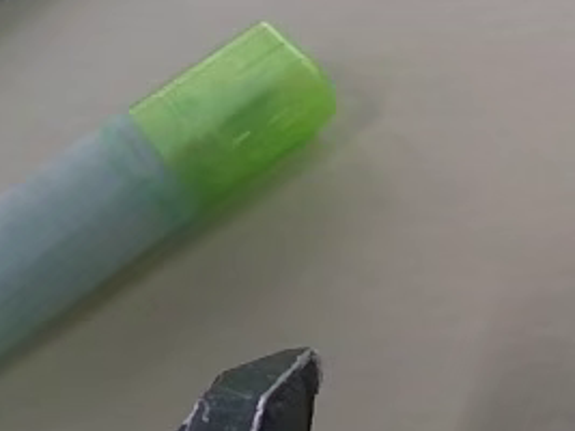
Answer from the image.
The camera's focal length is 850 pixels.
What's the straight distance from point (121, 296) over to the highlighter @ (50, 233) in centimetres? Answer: 2.0 cm
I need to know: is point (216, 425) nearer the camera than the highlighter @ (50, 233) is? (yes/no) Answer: yes
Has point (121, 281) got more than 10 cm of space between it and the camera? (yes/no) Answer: yes
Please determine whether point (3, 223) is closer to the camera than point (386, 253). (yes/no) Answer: no
